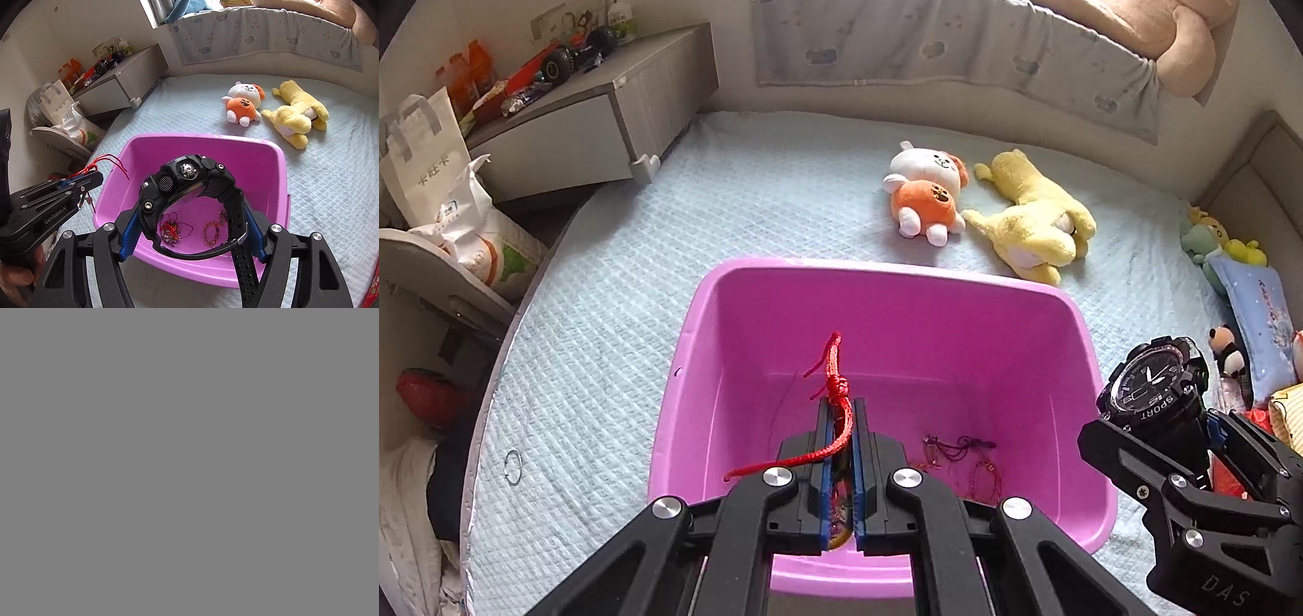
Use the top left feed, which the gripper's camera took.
Which one is closer to the lens, the black sport watch at (189,183) or the surface at (183,126), in this image?
=> the black sport watch at (189,183)
Which one is closer to the lens, the surface at (189,129) or the surface at (271,201), in this image?
=> the surface at (271,201)
Which one is closer to the lens, the surface at (126,228) or the surface at (108,203), in this image?
=> the surface at (126,228)
Which one is closer to the lens, the surface at (107,137) or the surface at (125,222), in this image?
=> the surface at (125,222)
